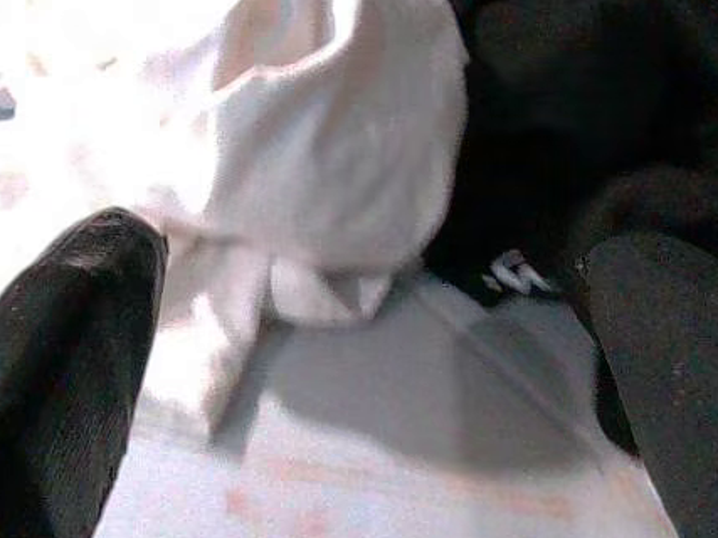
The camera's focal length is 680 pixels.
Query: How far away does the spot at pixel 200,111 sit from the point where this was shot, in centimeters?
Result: about 16.3 centimeters
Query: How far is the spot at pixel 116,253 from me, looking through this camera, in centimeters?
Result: about 8.2 centimeters
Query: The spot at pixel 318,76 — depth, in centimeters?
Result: about 16.6 centimeters
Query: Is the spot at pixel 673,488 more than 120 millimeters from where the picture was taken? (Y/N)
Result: N
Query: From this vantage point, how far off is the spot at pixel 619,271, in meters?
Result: about 0.098 meters
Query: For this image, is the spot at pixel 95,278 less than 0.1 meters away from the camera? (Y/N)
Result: Y
